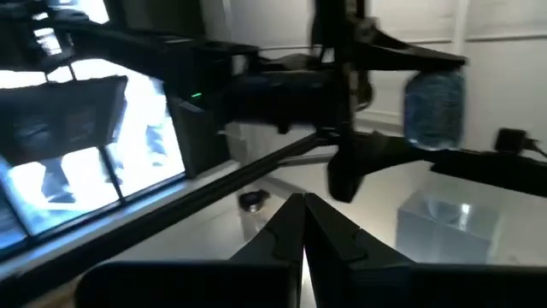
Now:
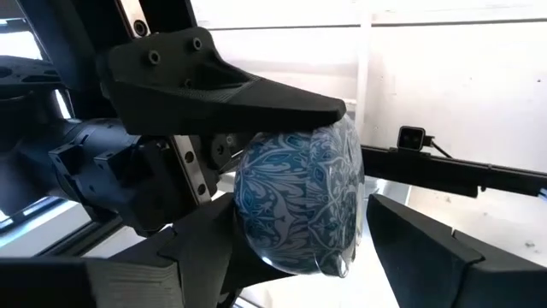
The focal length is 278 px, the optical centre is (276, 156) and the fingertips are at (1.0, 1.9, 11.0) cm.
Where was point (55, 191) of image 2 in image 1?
[241, 117]
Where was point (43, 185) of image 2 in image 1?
[235, 113]
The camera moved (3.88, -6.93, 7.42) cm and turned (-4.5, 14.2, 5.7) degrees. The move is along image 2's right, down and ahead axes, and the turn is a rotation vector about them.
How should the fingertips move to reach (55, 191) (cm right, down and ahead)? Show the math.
In image 1: (241, 117)
Lens distortion: small
Without the rotation = (241, 117) rotated by (4.5, -14.2, -5.7) degrees = (161, 99)
Parallax in x = 161 - 55 = 106 px
Pixels from centre = 161 - 276 = -115 px
Depth = (focal length * move right - pixels from centre * move ahead) / parallax = (278 * 3.88 - (-115) * 7.42) / 106 = (1078.64 - (-853.3)) / 106 = 1931.94 / 106 = 18.2 cm
Right of the camera = (x - centre x) * depth / focal length = (55 - 276) * 18.2 / 278 = -14.5 cm
Down from the camera = (y - centre y) * depth / focal length = (191 - 156) * 18.2 / 278 = 2.3 cm
Offset = (right, down, depth) - fingertips = (-14.5, 2.3, 18.2) - (1.0, 1.9, 11.0) = (-15.5, 0.4, 7.2) cm
Is that point where the fingertips would close? no
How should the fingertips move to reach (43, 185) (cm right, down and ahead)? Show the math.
In image 1: (235, 113)
Lens distortion: small
Without the rotation = (235, 113) rotated by (4.5, -14.2, -5.7) degrees = (153, 95)
Parallax in x = 153 - 43 = 110 px
Pixels from centre = 153 - 276 = -123 px
Depth = (focal length * move right - pixels from centre * move ahead) / parallax = (278 * 3.88 - (-123) * 7.42) / 110 = (1078.64 - (-912.66)) / 110 = 1991.3 / 110 = 18.1 cm
Right of the camera ≈ -15.4 cm
Down from the camera ≈ 1.9 cm
Offset = (right, down, depth) - fingertips = (-15.4, 1.9, 18.1) - (1.0, 1.9, 11.0) = (-16.4, 0.0, 7.1) cm
Is that point where the fingertips would close? no
